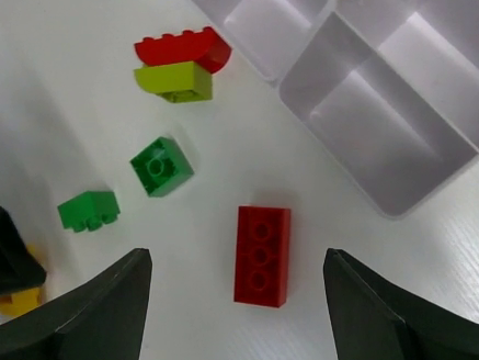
Suppose the small red studded plastic brick near <264, 225> and the green lego near <162, 167> trade spots. Would the small red studded plastic brick near <264, 225> then be the one farther right in the image? No.
Splitting the photo into two halves along a vertical line through the gripper, is the green lego near <162, 167> missing from the left or right part? Right.
